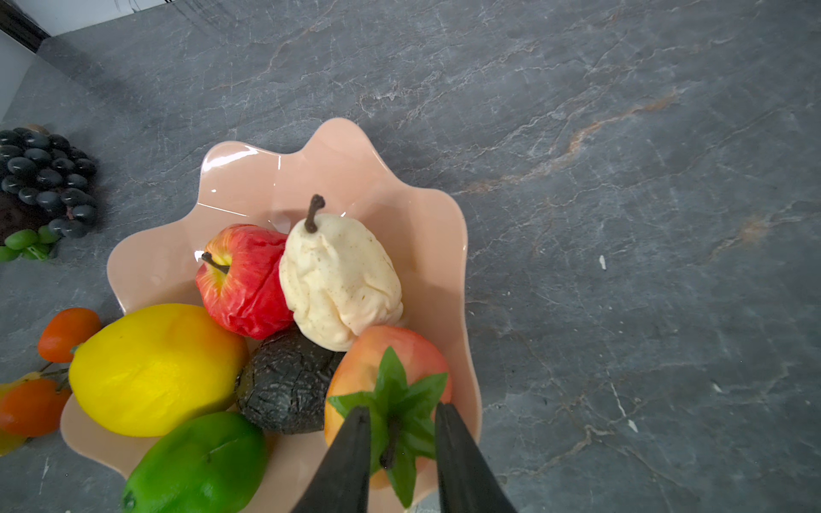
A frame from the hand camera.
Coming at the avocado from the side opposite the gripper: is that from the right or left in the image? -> left
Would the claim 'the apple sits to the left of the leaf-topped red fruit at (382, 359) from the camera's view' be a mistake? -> no
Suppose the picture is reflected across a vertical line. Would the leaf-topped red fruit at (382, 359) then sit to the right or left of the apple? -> left
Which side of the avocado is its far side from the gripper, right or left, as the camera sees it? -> left
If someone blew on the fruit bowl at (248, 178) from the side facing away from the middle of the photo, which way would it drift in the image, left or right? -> right
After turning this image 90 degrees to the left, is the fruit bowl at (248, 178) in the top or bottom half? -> bottom
